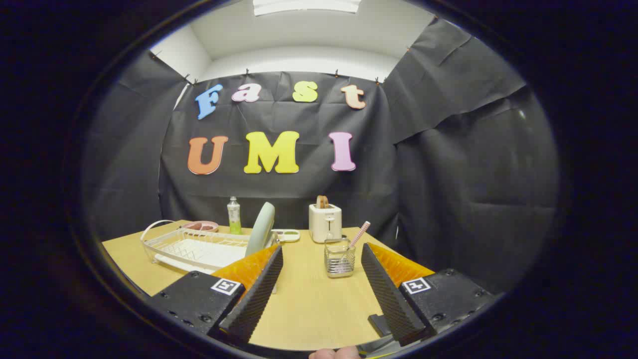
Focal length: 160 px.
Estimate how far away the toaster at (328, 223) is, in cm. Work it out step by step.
Physical span ~ 13.3 cm
Endpoints: (309, 223), (341, 223)
Apparent span = 341 - 309 = 32 px
Depth = focal length * physical span / apparent span = 160 * 13.3 / 32 = 66.5 cm
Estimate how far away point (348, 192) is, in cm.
104.2
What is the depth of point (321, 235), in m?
0.622
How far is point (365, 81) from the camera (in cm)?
112.9
